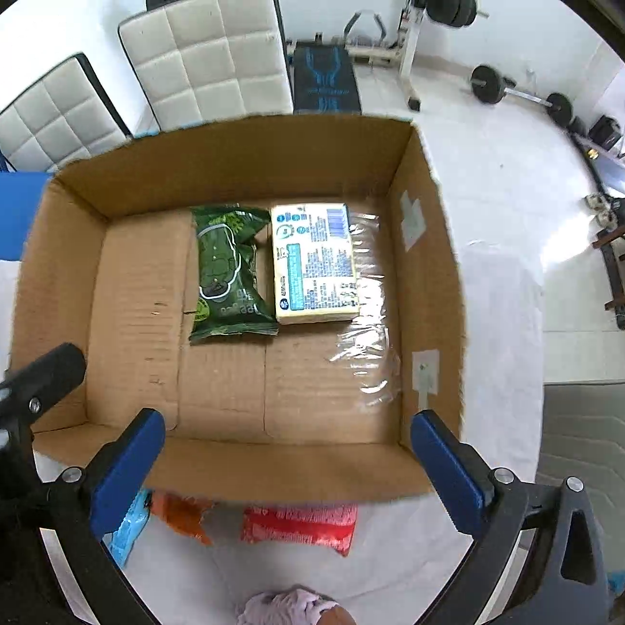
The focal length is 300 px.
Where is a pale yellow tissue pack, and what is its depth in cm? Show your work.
Pixel: (313, 262)
Opposite edges: (274, 265), (354, 260)
Size in the image = √((354 − 274)² + (265 − 260)²) = 80 px
Real size ≈ 6.1 cm
Distance from the camera = focal length × real size ÷ size in the image = 300 × 6.1 ÷ 80 = 22.9 cm
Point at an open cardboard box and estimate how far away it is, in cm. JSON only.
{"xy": [49, 289], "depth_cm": 21.8}
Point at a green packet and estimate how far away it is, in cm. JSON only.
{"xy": [229, 274], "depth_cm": 22.8}
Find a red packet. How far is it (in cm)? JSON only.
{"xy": [299, 527], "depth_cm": 21.7}
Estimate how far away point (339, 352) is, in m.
0.253
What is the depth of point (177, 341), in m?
0.268
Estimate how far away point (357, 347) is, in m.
0.252
